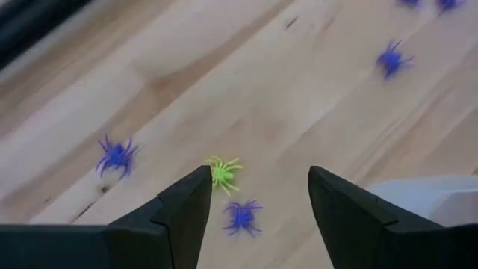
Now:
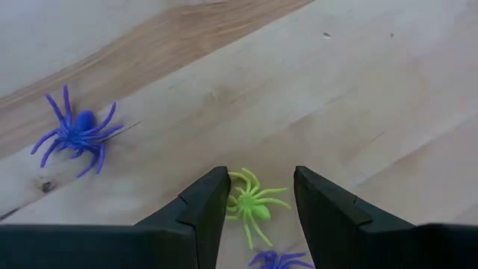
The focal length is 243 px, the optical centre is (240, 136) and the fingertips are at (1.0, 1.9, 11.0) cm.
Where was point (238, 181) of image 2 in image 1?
[211, 162]
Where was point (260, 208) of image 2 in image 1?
[227, 173]
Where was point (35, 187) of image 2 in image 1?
[98, 191]
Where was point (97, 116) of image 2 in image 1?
[123, 146]
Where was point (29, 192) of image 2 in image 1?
[96, 193]
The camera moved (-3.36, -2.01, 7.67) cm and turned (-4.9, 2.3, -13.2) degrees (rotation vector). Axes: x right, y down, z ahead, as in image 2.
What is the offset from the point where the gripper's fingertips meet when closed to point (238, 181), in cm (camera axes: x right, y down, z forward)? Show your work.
Match in image 1: (211, 162)
Lens distortion: small
Without the rotation = (211, 162) rotated by (4.9, -2.3, 13.2) degrees = (198, 133)
Disparity in y = 133 - 181 = -48 px
Pixels from centre = 133 - 136 = -3 px
Depth = (focal length * move down - pixels from centre * move ahead) / disparity = (243 * (-2.01) - (-3) * 7.67) / (-48) = (-488.43 - (-23.01)) / (-48) = -465.42 / (-48) = 9.7 cm
Right of the camera = (x - centre x) * depth / focal length = (238 - 240) * 9.7 / 243 = -0.1 cm
Down from the camera = (y - centre y) * depth / focal length = (181 - 136) * 9.7 / 243 = 1.8 cm
From the fingertips = (right, down, depth) - fingertips = (-0.1, 1.8, 9.7) - (1.0, 1.9, 11.0) = (-1.1, -0.1, -1.3) cm
Between the fingers? yes
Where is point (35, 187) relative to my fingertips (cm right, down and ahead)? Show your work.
Match in image 1: (98, 191)
Lens distortion: small
Without the rotation = (98, 191) rotated by (4.9, -2.3, 13.2) degrees = (80, 136)
Disparity in y = 136 - 187 = -51 px
Pixels from centre = 136 - 136 = 0 px
Depth = (focal length * move down - pixels from centre * move ahead) / disparity = (243 * (-2.01) - 0 * 7.67) / (-51) = (-488.43 - 0) / (-51) = -488.43 / (-51) = 9.6 cm
Right of the camera ≈ -8.2 cm
Down from the camera ≈ 2.1 cm
From the fingertips = (right, down, depth) - fingertips = (-8.2, 2.1, 9.6) - (1.0, 1.9, 11.0) = (-9.2, 0.2, -1.4) cm
Between the fingers? no
